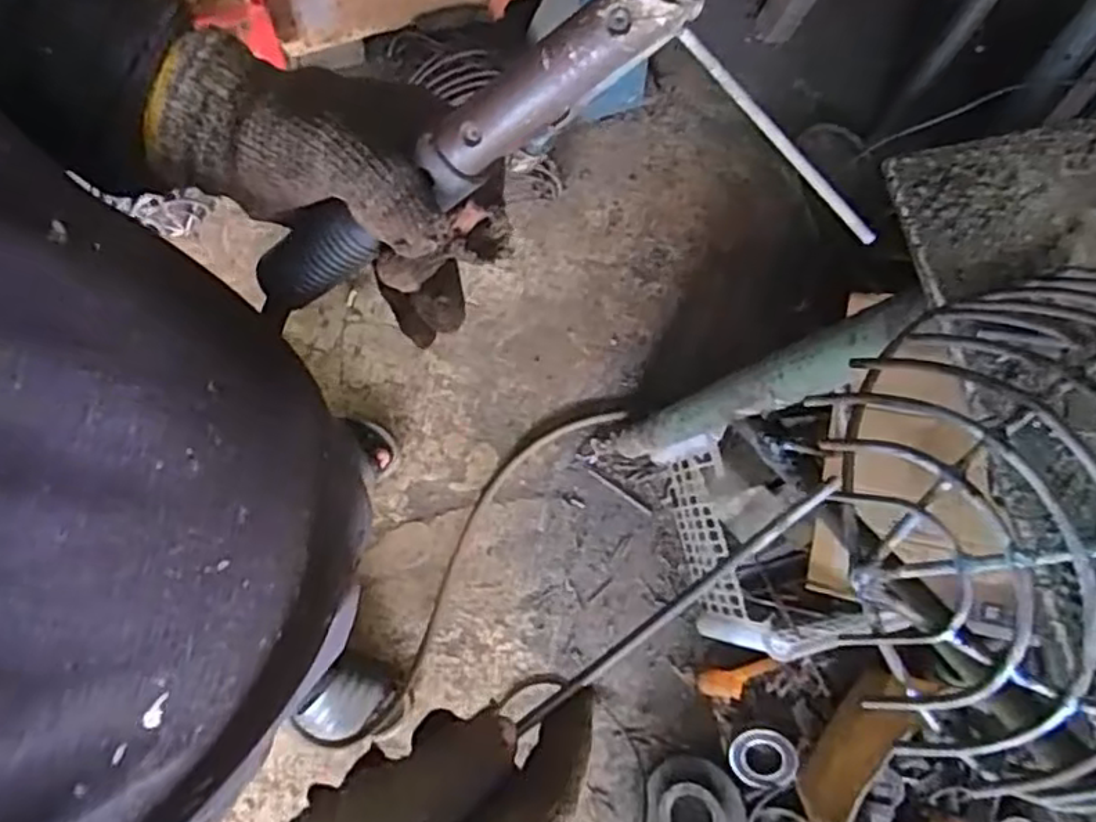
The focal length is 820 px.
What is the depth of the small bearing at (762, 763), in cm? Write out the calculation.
Endpoints: (727, 759), (799, 759)
True size ≈ 9.8 cm
Size in pixels = 799 − 727 = 72 px
Distance = focal length × true size / size in pixels = 820 × 9.8 / 72 = 111.6 cm
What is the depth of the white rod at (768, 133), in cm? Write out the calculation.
Endpoints: (681, 31), (873, 243)
True size ≈ 9.9 cm
Size in pixels = √((873 − 681)² + (243 − 31)²) = 286 px
Distance = focal length × true size / size in pixels = 820 × 9.9 / 286 = 28.4 cm
